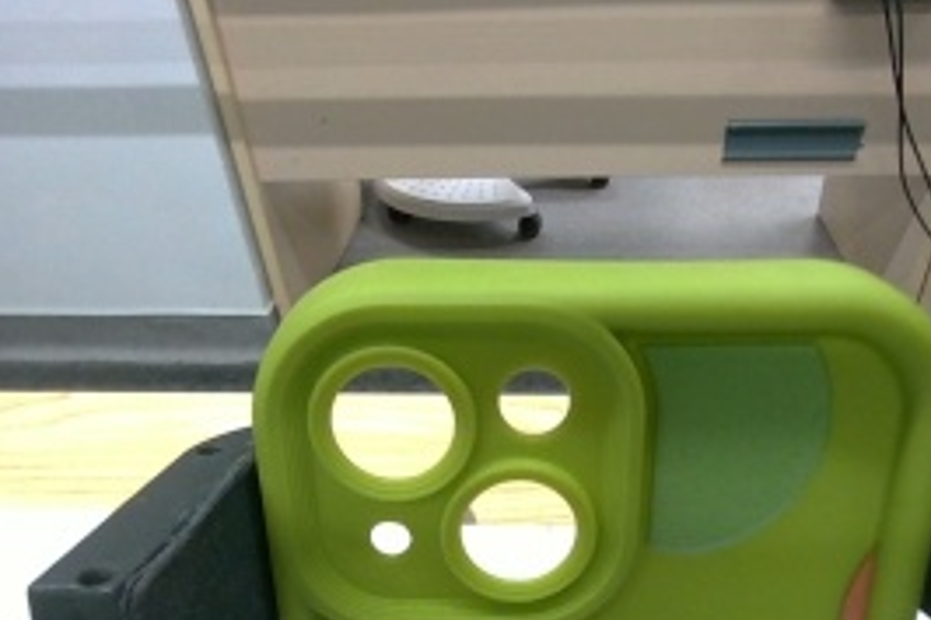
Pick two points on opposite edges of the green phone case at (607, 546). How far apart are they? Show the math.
Actual size ≈ 7.2 cm
Opposite edges: (271, 546), (929, 546)
Size in pixels = 929 - 271 = 658 px
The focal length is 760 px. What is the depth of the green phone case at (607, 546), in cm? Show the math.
Distance = focal length * actual size / size in pixels = 760 * 7.2 / 658 = 8.3 cm
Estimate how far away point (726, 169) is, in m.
1.24
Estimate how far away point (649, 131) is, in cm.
121.2
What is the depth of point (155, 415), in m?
0.34
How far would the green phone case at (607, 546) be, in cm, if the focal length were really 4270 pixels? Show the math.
Distance = focal length * actual size / size in pixels = 4270 * 7.2 / 658 = 46.7 cm
